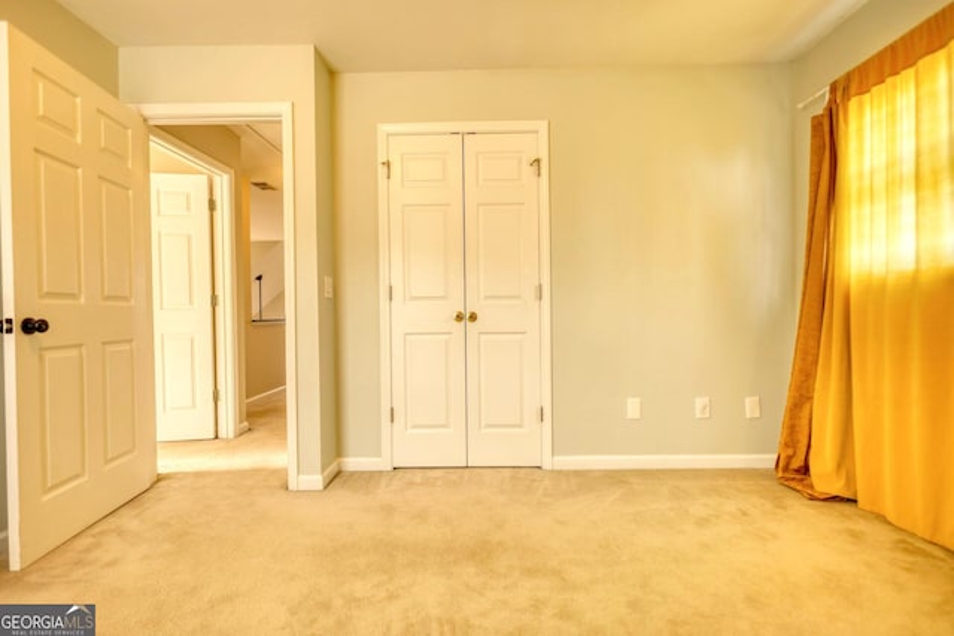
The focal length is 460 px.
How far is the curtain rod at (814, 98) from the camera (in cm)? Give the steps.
Edge pixels: (796, 108), (829, 88)
Actual size: about 21.1 cm
Apparent size = sqrt((829 - 796)^2 + (108 - 88)^2) = 39 px
Distance from the camera = focal length * actual size / apparent size = 460 * 21.1 / 39 = 248.9 cm
